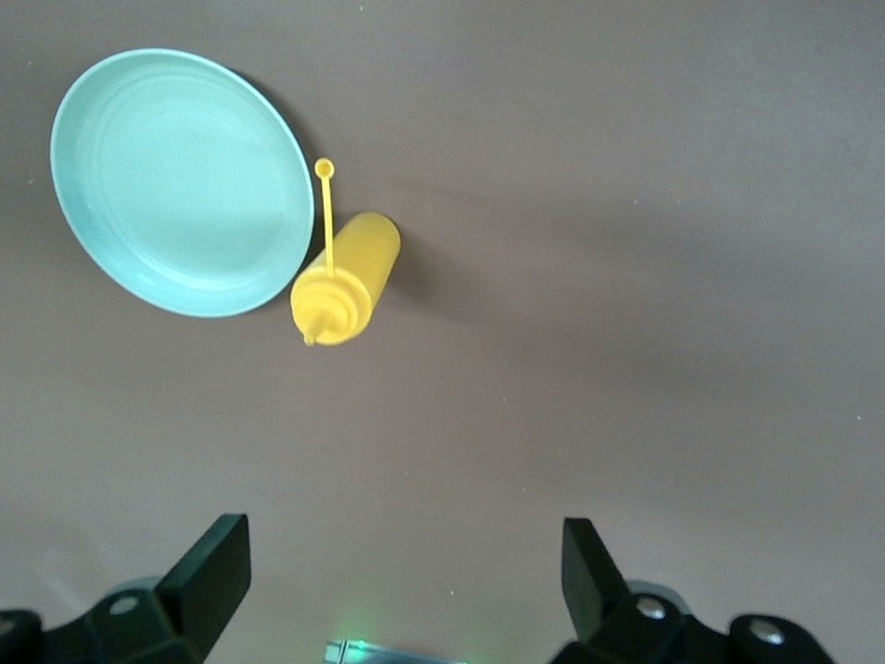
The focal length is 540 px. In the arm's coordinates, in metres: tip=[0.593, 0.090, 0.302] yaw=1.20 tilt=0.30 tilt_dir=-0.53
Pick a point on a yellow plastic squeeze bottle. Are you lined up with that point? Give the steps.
Yellow plastic squeeze bottle: pixel (336, 293)
Going straight down, the gripper lands at: (446, 259)
Offset right in the image ≈ -0.056 m
Offset up in the image ≈ 0.020 m, ignoring height (the point only appears below the landing spot because of the viewpoint)
Image right, in the arm's axes = (cos(yaw), sin(yaw)) = (cos(1.20), sin(1.20)) = (0.362, 0.932)
Image up, in the arm's axes = (-sin(yaw), cos(yaw)) = (-0.932, 0.362)
Move = offset right × image right + offset up × image up = -0.056 × (0.362, 0.932) + 0.020 × (-0.932, 0.362) = (-0.039, -0.045) m
Goal = tip + move = (0.593, 0.090) + (-0.039, -0.045) = (0.554, 0.045) m
Length of the move = √((-0.039)² + (-0.045)²) = 0.060 m
Lined up (within 0.02 m)? 0.060 ≥ 0.02, so no
